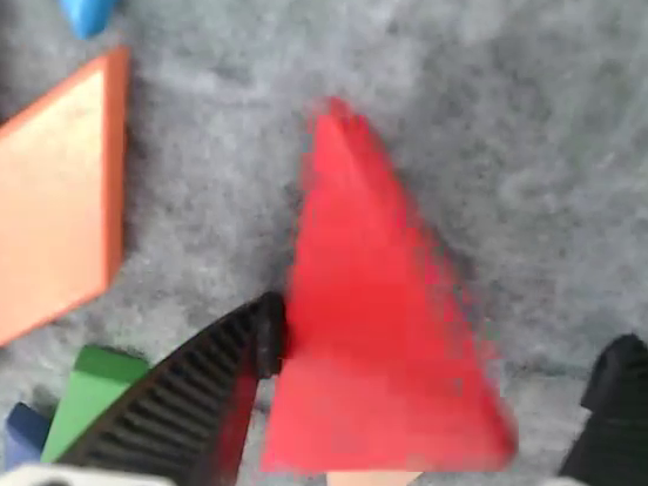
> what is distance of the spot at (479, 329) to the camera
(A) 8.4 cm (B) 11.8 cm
(B)
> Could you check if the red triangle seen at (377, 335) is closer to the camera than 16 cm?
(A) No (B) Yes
(B)
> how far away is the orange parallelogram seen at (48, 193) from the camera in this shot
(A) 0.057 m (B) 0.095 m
(B)
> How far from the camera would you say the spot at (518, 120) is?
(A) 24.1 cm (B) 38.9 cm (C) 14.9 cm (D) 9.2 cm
(D)
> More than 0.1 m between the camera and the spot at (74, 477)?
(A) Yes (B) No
(B)
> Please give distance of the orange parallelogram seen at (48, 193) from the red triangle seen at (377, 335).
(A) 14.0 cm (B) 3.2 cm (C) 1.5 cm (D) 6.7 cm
(D)
